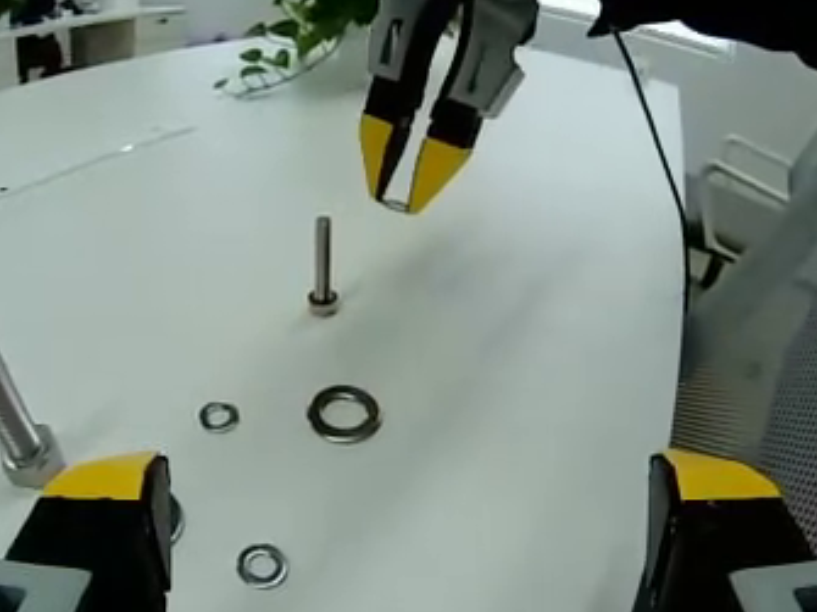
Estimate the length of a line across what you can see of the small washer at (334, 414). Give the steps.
Real span ≈ 3.4 cm
Edges: (308, 414), (379, 414)
Span in pixels = 379 - 308 = 71 px
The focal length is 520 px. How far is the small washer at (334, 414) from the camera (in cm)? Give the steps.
Depth = focal length · real span / span in pixels = 520 · 3.4 / 71 = 24.9 cm
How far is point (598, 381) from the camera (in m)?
0.274
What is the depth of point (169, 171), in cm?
48.5
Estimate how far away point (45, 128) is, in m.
0.599
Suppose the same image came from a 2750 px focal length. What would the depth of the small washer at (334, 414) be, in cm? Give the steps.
Depth = focal length · real span / span in pixels = 2750 · 3.4 / 71 = 131.7 cm
